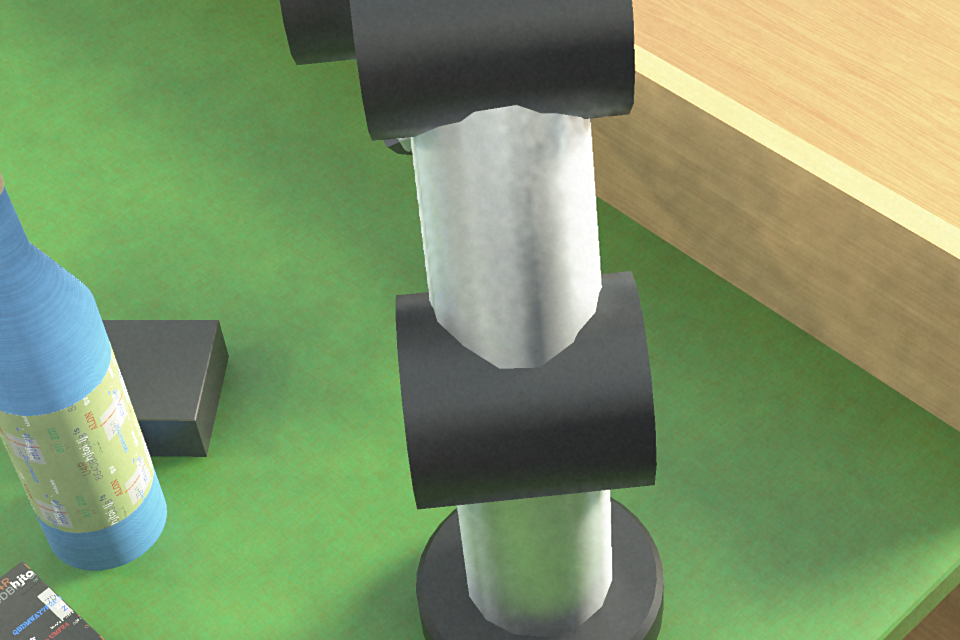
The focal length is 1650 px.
How far back from the lens is the box at pixel (171, 380)? -> 42.0 inches
Camera-to-point at (157, 277) range? -> 46.8 inches
Need the farther of the point at (914, 599) and the point at (138, 185) from the camera. -> the point at (138, 185)
What depth would a depth sensor at the camera report for the point at (393, 143)? -> 39.9 inches
Given the point at (216, 367) and the point at (50, 284), return the one closer to the camera. -> the point at (50, 284)
